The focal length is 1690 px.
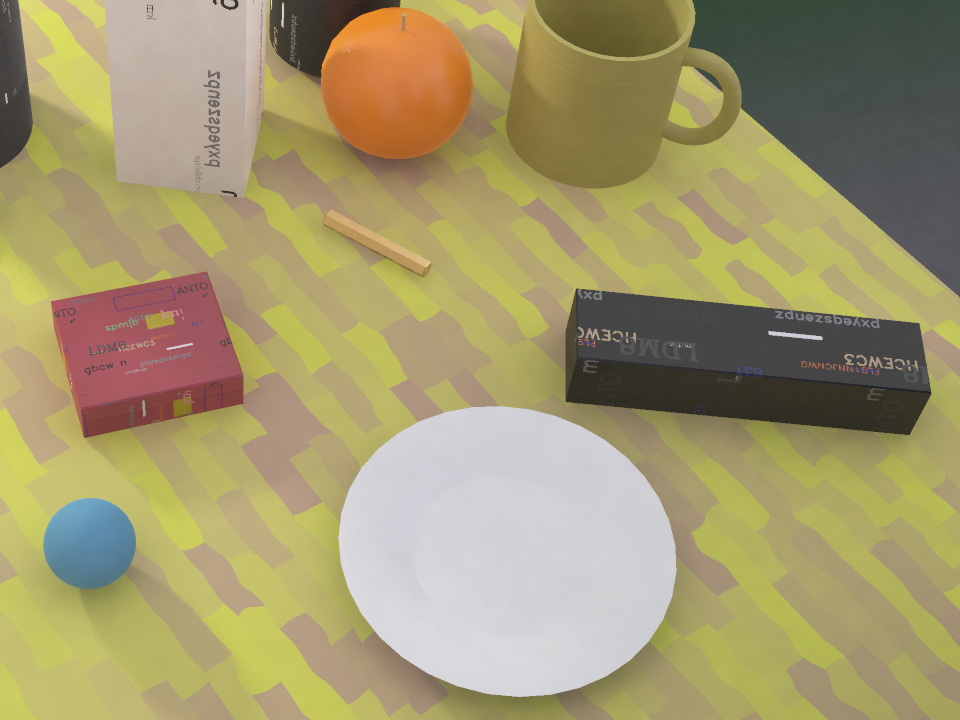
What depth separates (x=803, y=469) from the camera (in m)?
0.841

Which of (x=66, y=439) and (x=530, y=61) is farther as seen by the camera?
(x=530, y=61)

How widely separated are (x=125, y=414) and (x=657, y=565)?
0.849 ft

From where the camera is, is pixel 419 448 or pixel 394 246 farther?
pixel 394 246

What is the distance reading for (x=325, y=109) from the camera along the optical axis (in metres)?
0.960

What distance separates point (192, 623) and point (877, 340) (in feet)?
1.197

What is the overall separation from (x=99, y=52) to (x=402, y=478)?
1.116 ft

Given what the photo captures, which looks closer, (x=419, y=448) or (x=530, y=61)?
(x=419, y=448)

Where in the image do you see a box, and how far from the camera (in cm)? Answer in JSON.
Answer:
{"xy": [147, 353], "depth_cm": 80.8}

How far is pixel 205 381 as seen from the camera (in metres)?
0.802

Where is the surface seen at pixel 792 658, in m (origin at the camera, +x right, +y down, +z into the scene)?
(0.143, 0.136, 0.773)

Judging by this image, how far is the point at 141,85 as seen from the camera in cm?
85.1

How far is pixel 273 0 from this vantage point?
953 mm

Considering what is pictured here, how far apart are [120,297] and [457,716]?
10.44 inches

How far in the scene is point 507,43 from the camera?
1.013m

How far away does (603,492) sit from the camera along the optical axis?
80.5cm

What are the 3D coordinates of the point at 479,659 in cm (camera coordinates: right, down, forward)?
(0.0, 13.1, 74.1)

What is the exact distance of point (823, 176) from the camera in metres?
2.243
